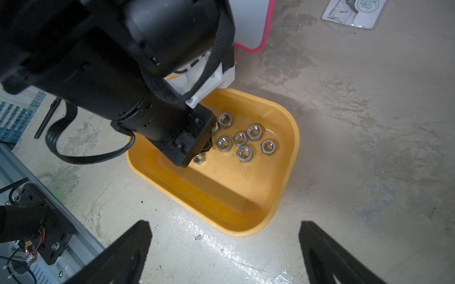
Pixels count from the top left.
Relative to the jaws, the side-to-side position of the nut seen at column 223, row 148 is 0.004 m left.
The fingertips would draw level with the nut seen at column 223, row 148 after a forward move of 0.178 m.
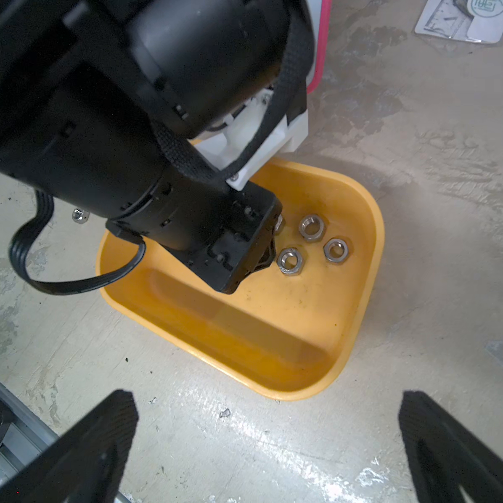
Relative to the jaws, the side-to-side position of the nut seen at column 312, row 221 is 0.043 m right.
The fingertips would draw level with the nut seen at column 312, row 221 after a forward move of 0.204 m.
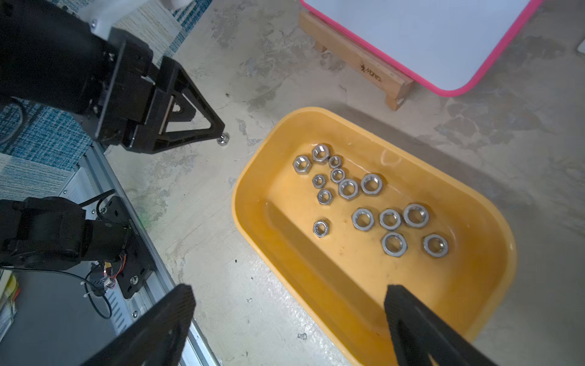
Relative to the jaws, the side-to-side position of the nut seen at column 301, row 164 is 0.016 m right.
The fingertips would draw level with the nut seen at column 301, row 164 after a forward move of 0.218 m.
